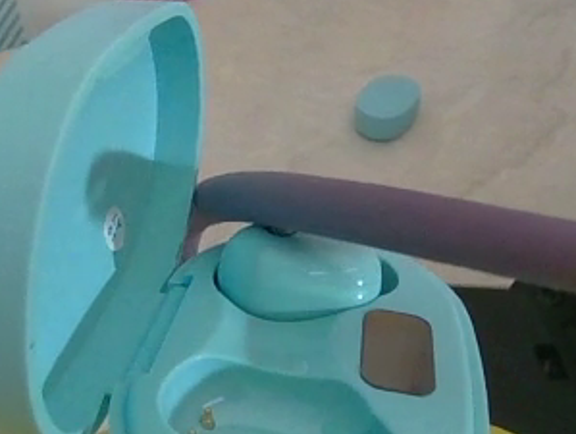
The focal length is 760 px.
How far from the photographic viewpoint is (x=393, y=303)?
95mm

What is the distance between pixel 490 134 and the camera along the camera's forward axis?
1.867 ft

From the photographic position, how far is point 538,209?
510 mm

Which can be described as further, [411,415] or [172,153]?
[172,153]

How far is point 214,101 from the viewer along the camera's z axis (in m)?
0.592

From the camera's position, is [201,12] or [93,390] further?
[201,12]

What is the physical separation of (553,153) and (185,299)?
509mm

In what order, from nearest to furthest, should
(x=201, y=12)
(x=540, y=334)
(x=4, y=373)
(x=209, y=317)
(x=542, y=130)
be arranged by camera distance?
1. (x=4, y=373)
2. (x=209, y=317)
3. (x=540, y=334)
4. (x=542, y=130)
5. (x=201, y=12)

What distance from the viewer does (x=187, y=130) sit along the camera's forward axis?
0.105 meters

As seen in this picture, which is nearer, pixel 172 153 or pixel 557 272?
pixel 557 272

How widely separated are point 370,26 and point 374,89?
0.139 m

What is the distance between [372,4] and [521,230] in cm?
66.7

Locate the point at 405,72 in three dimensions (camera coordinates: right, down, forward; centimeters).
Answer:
(9.8, -12.1, 62.7)

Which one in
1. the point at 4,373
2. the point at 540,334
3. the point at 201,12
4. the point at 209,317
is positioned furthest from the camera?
the point at 201,12

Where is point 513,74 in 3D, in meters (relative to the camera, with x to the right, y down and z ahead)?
(0.189, -0.120, 0.628)

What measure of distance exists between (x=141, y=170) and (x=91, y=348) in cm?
2.7

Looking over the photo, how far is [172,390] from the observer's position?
0.077m

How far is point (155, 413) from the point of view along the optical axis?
0.073 meters

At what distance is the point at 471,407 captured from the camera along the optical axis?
0.078 metres

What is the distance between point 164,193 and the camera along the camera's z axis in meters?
0.105

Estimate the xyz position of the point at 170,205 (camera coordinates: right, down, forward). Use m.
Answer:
(-0.016, -0.002, 0.105)

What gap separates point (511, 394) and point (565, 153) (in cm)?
45.7
